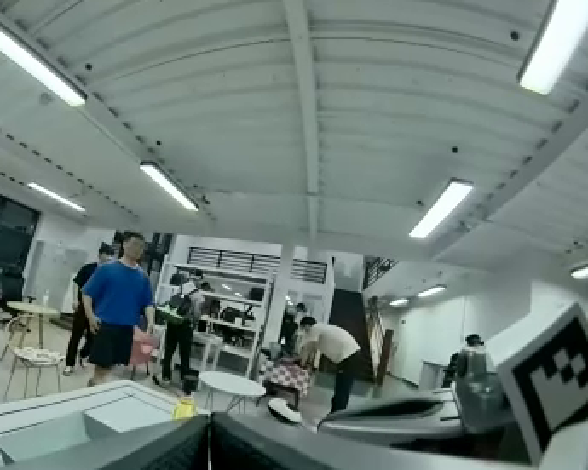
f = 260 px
the surface at (91, 194) vs the surface at (265, 92) closest:
The surface at (265, 92)
distance between the surface at (149, 222) and the surface at (265, 92):
3.4 m
distance from camera to the surface at (259, 295):
4.1 m
viewer distance to the surface at (149, 222):
4.3 m
distance between the surface at (72, 385) and the surface at (249, 130):
3.2 m
the surface at (331, 327) ↔ the surface at (91, 194) distance:
4.5 m
depth to the surface at (249, 130):
2.5 m
the surface at (331, 327) distance from viewpoint:
3.1 m
